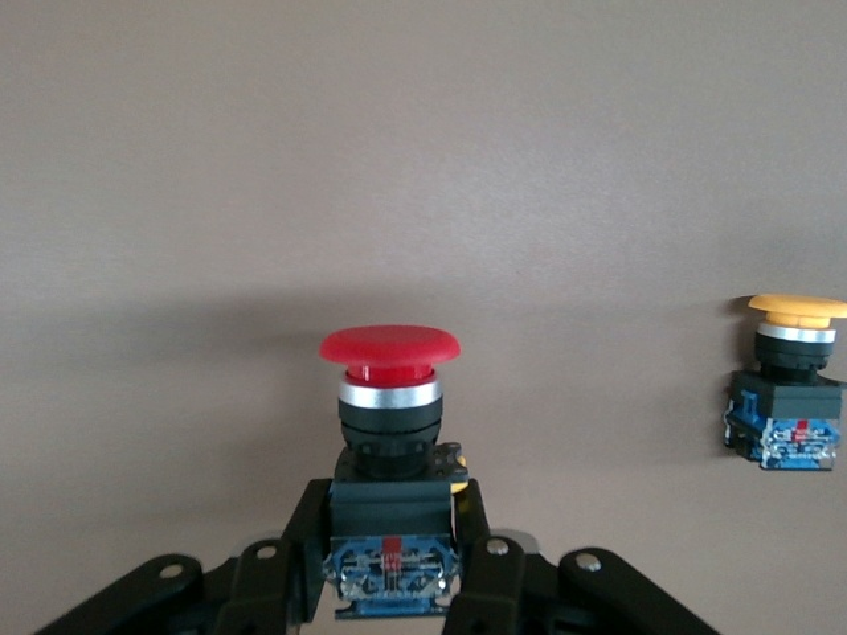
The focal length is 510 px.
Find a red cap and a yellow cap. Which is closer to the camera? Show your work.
Red cap: pixel (387, 356), depth ≈ 13.5 cm
Yellow cap: pixel (801, 311), depth ≈ 22.0 cm
Depths: 13.5 < 22.0
Closer to the camera: red cap
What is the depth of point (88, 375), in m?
0.24
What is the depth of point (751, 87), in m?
0.23
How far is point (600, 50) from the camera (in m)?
0.23
